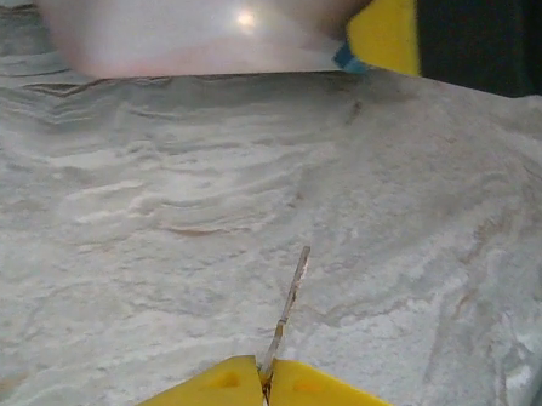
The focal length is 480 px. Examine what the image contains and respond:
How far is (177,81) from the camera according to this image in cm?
22.8

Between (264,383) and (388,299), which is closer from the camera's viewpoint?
(264,383)

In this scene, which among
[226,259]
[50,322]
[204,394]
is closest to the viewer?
[204,394]

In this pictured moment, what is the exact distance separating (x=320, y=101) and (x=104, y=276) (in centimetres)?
16.1

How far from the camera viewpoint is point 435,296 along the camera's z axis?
0.274m

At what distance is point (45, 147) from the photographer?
0.183 meters

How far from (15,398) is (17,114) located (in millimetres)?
104

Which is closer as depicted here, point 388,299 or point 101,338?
point 101,338

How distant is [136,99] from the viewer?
0.696ft

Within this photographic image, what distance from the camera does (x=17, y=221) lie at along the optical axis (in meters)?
0.169

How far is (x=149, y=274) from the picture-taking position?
188mm

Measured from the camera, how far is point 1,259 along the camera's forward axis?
0.530ft

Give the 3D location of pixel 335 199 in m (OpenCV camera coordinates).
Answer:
(0.034, -0.002, 0.257)

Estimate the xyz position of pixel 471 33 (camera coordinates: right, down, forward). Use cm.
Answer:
(6.6, -5.6, 15.8)

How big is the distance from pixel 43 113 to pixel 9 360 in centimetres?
9.4

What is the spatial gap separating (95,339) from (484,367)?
0.220m

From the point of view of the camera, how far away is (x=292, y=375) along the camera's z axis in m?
0.081

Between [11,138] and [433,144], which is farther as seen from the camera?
[433,144]

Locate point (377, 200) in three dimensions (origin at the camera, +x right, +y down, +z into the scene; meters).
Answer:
(0.061, -0.001, 0.275)

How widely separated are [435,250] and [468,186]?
69 mm

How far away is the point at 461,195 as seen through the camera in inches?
12.64

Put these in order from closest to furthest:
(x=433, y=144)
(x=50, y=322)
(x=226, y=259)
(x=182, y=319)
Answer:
(x=50, y=322) < (x=182, y=319) < (x=226, y=259) < (x=433, y=144)

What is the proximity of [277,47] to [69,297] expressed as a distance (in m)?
0.125
